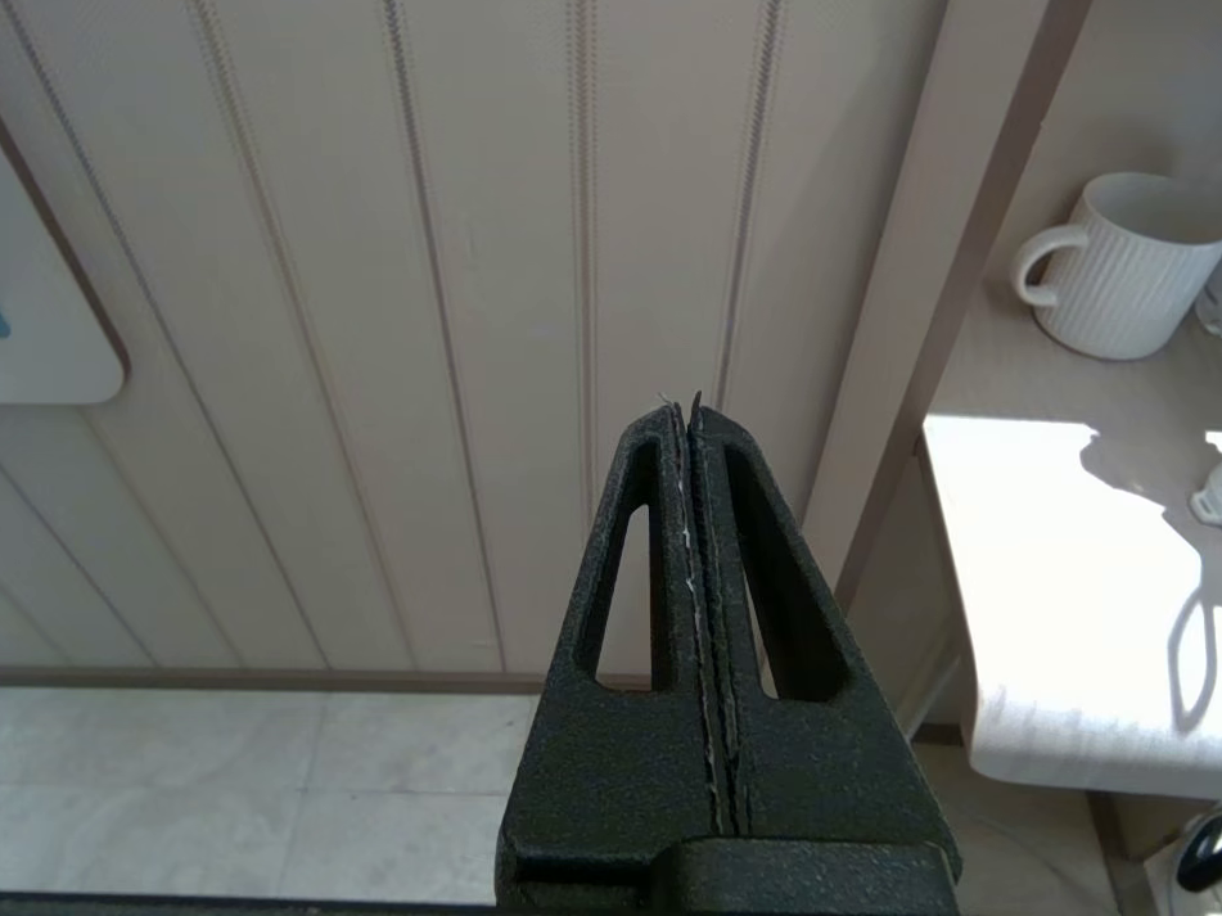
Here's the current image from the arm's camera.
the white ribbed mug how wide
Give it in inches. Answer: 3.6 inches
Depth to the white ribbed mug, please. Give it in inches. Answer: 19.2 inches
